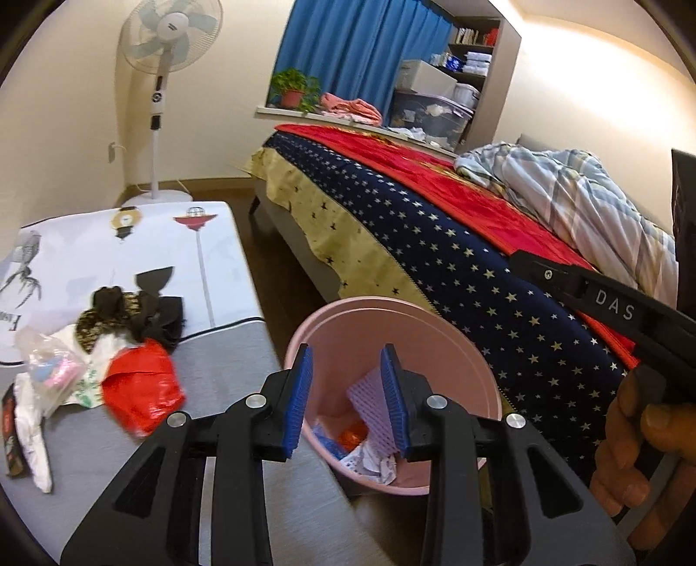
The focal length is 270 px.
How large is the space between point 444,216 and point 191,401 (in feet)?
1.239

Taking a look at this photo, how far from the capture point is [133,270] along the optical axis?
0.268m

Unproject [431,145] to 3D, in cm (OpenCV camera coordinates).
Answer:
(68.5, -113.9, 190.9)

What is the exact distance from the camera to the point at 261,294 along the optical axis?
0.858 meters

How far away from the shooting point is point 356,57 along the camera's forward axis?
165.8cm

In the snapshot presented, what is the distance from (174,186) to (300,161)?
0.976 m

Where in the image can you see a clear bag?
(48,369)

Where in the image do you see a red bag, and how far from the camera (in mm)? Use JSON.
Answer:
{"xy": [143, 391], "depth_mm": 146}

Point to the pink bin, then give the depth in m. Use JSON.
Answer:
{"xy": [470, 362], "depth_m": 0.317}

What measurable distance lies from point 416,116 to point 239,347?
2.392 m

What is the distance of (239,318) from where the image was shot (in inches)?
10.19

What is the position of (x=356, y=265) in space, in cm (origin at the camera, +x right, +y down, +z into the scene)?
(1.4, -3.4, 47.1)

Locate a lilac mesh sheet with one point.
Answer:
(369, 405)

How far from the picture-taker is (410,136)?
1.828 metres

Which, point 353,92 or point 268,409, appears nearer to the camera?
point 268,409

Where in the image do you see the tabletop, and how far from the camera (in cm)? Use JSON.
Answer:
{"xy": [226, 383], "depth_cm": 20.0}

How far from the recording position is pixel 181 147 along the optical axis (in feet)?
3.530

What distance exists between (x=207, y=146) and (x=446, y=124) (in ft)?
6.130

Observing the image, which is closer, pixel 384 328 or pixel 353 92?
pixel 384 328

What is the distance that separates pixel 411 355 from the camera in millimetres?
379

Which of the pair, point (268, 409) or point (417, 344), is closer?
point (268, 409)

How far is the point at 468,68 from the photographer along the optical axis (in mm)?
1765
